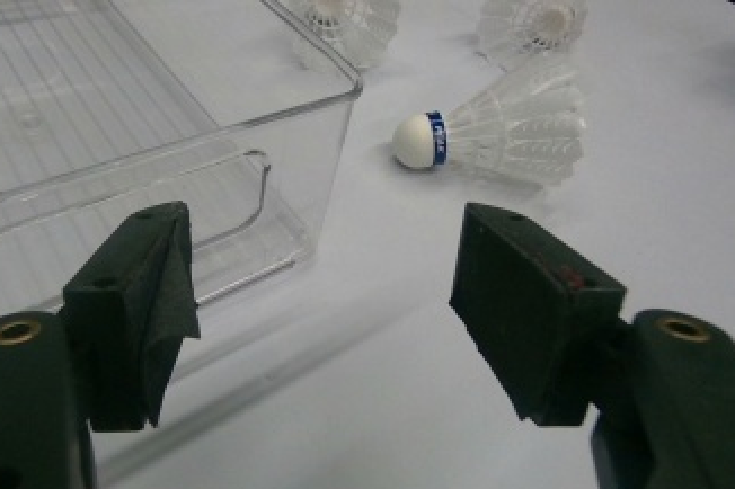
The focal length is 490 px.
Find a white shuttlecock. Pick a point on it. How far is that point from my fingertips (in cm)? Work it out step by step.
Where the fingertips would meet: pixel (322, 250), depth ≈ 10.8 cm
White shuttlecock: pixel (510, 134), depth ≈ 22.3 cm
Ahead = object depth - fingertip depth = 22.3 - 10.8 = 11.5 cm
Right of the fingertips ≈ 9.1 cm
Down from the fingertips ≈ -5.8 cm
Distance = sqrt(ahead^2 + right^2 + down^2) = sqrt(11.5^2 + 9.1^2 + (-5.8)^2) = 15.8 cm
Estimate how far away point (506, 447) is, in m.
0.168
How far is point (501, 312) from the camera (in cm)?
9.4
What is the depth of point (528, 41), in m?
0.345
